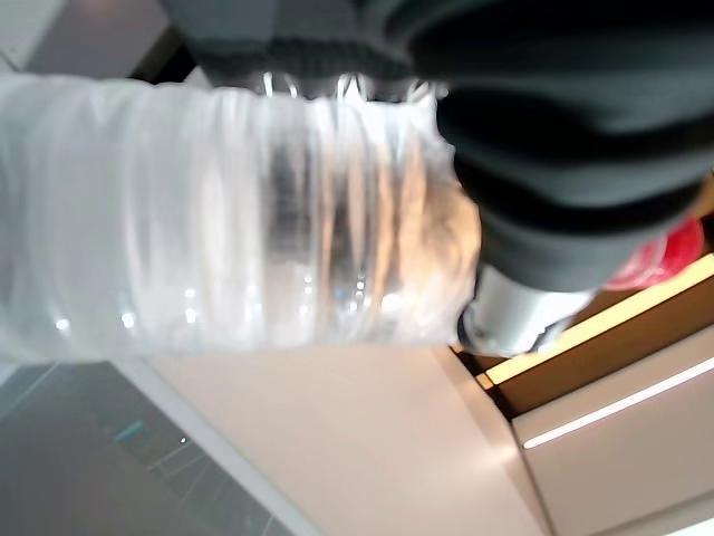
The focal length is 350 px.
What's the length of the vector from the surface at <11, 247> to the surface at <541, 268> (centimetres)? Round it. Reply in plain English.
Straight-line distance, the surface at <11, 247> to the surface at <541, 268>: 11 centimetres.
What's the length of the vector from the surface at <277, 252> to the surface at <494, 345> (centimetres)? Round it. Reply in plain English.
Straight-line distance, the surface at <277, 252> to the surface at <494, 345>: 7 centimetres.
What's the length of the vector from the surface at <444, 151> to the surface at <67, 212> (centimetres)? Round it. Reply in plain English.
Straight-line distance, the surface at <444, 151> to the surface at <67, 212>: 8 centimetres.
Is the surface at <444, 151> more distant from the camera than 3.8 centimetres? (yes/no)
yes
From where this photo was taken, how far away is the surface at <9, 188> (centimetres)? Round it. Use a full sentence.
In this image, the depth of the surface at <9, 188> is roughly 7 centimetres.
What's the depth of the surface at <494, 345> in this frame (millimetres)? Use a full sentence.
Relative to the camera, the surface at <494, 345> sits at a depth of 100 millimetres.
